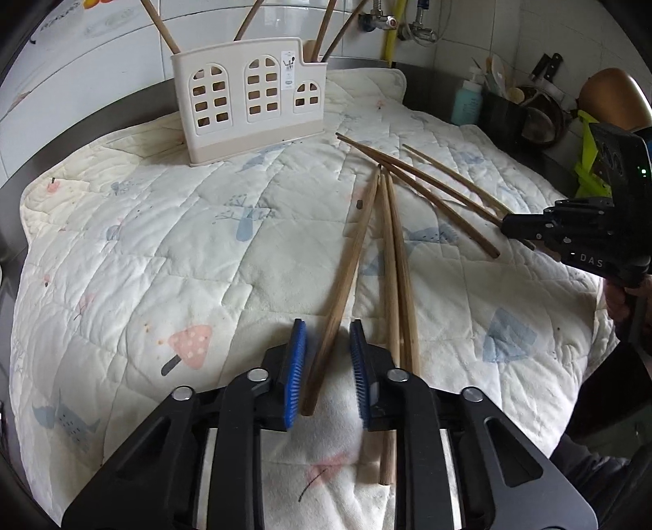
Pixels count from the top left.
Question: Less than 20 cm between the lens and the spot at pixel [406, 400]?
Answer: yes

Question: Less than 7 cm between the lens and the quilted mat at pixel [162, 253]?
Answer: no

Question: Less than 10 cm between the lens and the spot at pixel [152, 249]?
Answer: no

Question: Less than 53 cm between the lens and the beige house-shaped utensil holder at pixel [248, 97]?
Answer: yes

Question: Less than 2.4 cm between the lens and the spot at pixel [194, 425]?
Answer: no

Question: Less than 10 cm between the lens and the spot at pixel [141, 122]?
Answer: no

